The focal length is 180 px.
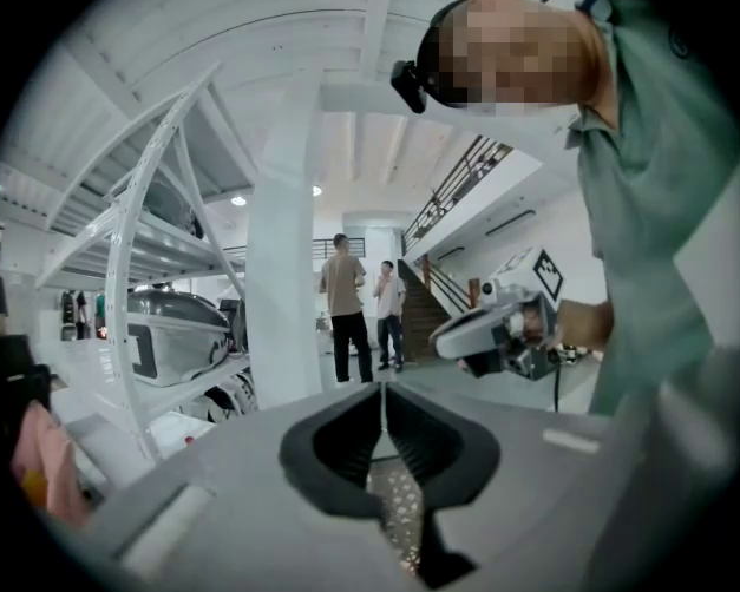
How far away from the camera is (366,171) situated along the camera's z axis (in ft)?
13.562

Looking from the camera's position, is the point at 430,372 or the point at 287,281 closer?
the point at 287,281

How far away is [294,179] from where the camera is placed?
2.052 ft

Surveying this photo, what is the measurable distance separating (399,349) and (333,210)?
441.8 centimetres

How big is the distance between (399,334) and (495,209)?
2605 millimetres

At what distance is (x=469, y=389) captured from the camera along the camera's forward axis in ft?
5.352

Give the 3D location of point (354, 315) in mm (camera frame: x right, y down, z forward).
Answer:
(-156, 199, 1797)

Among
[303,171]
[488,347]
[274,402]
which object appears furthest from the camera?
[303,171]

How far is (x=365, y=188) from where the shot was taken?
4731 millimetres

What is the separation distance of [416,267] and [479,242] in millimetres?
1901

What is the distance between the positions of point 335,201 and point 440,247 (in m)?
3.229

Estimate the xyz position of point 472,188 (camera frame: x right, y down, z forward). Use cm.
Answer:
(175.9, -188.0, 253.9)

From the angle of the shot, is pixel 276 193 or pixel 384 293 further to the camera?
pixel 384 293

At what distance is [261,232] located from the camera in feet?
1.961

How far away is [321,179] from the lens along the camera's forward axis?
165.75 inches

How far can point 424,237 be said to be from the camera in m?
4.290

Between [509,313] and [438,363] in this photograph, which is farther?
[438,363]

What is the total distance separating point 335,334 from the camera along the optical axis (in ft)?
5.955

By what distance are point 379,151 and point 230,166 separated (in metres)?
4.167

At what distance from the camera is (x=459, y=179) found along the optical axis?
10.077 ft

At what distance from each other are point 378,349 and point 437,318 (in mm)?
1358

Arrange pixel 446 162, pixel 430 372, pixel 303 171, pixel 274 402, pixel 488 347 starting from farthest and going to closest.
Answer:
pixel 446 162 → pixel 430 372 → pixel 303 171 → pixel 274 402 → pixel 488 347

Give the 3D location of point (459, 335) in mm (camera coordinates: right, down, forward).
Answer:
(93, 41, 170)
